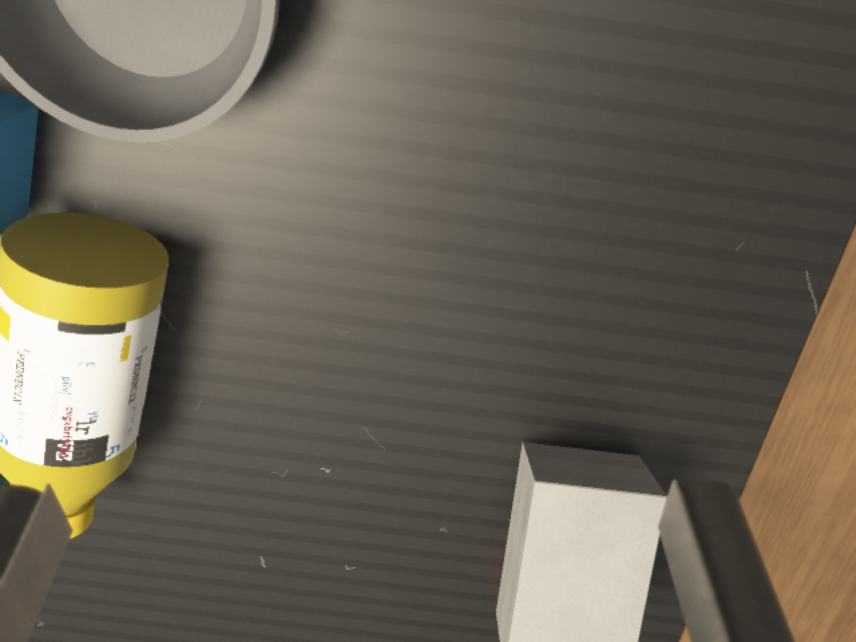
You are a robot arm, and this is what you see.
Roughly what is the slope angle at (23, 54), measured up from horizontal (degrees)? 78 degrees.
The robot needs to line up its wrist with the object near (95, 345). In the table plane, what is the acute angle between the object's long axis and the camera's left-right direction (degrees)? 72 degrees.
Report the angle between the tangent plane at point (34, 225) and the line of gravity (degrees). 0 degrees.
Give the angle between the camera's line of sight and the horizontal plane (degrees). 62 degrees.
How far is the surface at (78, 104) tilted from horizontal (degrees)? 83 degrees.
